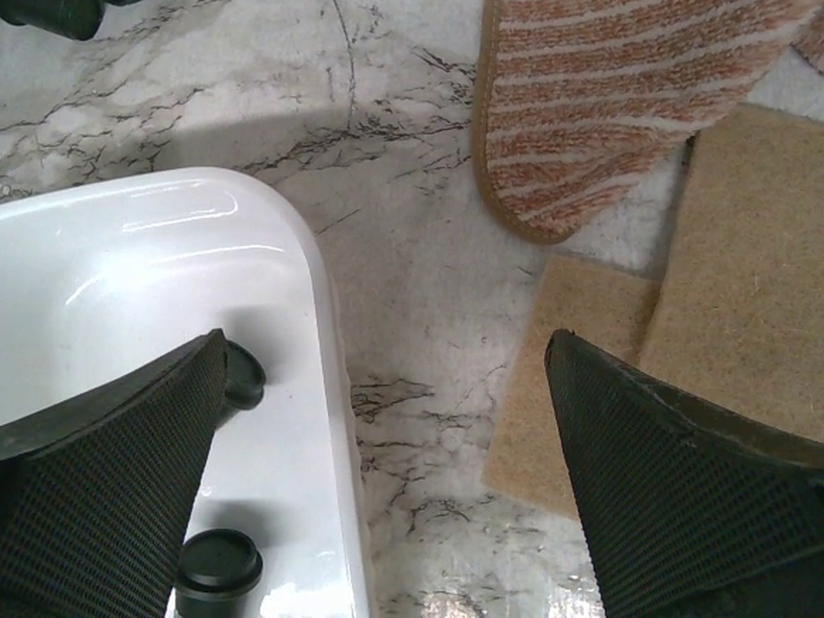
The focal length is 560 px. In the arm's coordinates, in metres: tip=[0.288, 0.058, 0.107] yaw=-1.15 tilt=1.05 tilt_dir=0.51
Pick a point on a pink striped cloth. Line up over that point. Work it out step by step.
Pink striped cloth: at (622, 44)
Where the gripper would land: (415, 359)
Error right in the image ≈ 0.087 m
Error up in the image ≈ 0.123 m
Image right, in the arm's axes = (cos(yaw), sin(yaw)) = (cos(-1.15), sin(-1.15)) = (0.408, -0.913)
Image up, in the arm's axes = (-sin(yaw), cos(yaw)) = (0.913, 0.408)
Move = error right * image right + error up * image up = 0.087 * (0.408, -0.913) + 0.123 * (0.913, 0.408) = (0.148, -0.029) m
Target = tip + move = (0.288, 0.058) + (0.148, -0.029) = (0.436, 0.029) m
Length of the move = sqrt(0.148^2 + (-0.029)^2) = 0.151 m
Lined up before moving (within 0.02 m)? 0.151 >= 0.02, so no
